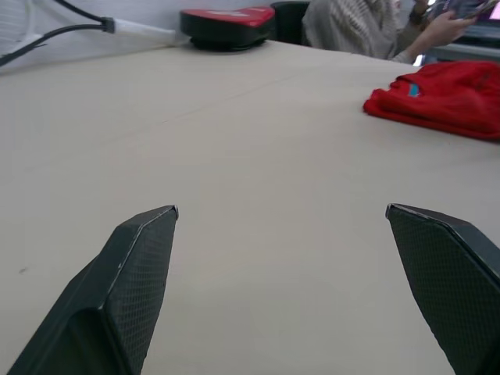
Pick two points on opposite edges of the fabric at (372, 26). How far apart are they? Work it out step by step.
True size ≈ 39.2 cm
Opposite edges: (305, 15), (418, 34)
Size in the image = √((418 − 305)² + (34 − 15)²) = 115 px
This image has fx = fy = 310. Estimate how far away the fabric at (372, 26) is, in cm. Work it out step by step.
Depth = focal length × true size / size in the image = 310 × 39.2 / 115 = 105.7 cm
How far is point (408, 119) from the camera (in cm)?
39.0
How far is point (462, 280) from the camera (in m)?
0.066
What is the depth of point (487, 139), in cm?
35.3
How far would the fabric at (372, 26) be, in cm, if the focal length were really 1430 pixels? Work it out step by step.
Depth = focal length × true size / size in the image = 1430 × 39.2 / 115 = 487.4 cm
